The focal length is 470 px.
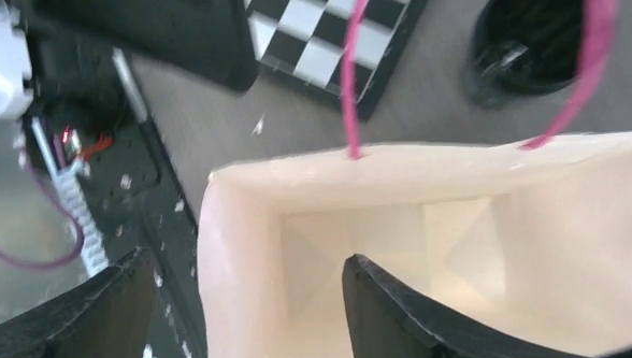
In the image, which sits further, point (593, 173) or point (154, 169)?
point (154, 169)

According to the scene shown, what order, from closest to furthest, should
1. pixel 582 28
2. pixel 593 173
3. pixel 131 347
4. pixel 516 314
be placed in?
pixel 131 347 → pixel 593 173 → pixel 582 28 → pixel 516 314

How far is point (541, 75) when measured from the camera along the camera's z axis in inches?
16.38

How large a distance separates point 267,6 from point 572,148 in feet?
1.138

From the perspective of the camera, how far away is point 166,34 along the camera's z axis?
14.1 centimetres

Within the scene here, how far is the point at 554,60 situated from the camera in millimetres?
407

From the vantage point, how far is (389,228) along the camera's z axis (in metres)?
0.470

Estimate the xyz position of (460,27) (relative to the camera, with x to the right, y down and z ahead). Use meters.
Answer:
(0.140, -0.149, 0.488)

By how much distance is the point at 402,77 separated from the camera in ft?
1.590

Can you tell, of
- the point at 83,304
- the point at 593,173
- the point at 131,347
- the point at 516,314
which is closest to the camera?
the point at 83,304

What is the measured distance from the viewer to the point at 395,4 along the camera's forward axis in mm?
472

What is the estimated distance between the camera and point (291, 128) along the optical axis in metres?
0.484

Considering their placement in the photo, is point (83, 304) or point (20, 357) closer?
point (20, 357)

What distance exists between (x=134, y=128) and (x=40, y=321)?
436mm

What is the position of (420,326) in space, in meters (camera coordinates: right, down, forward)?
(0.019, 0.027, 0.087)

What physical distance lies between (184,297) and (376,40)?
0.323m

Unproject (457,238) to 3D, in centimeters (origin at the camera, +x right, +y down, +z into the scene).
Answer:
(13.4, 5.8, 46.6)

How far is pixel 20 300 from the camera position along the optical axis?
1.549 feet

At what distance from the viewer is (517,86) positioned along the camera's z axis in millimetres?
368

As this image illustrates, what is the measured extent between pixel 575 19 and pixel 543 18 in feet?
0.080

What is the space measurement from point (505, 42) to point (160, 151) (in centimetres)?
34.6

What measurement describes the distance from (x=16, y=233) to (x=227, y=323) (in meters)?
0.404

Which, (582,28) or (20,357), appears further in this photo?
(582,28)
